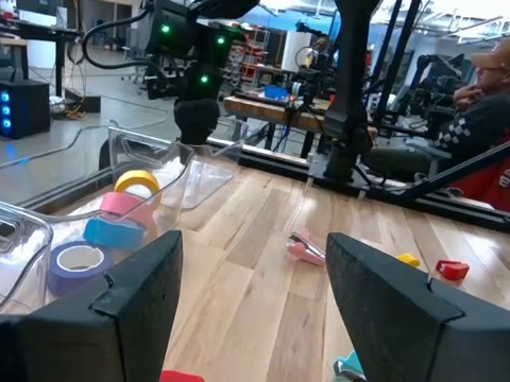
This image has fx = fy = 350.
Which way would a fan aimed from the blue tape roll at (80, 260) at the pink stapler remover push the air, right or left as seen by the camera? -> Right
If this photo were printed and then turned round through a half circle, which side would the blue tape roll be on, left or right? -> Right
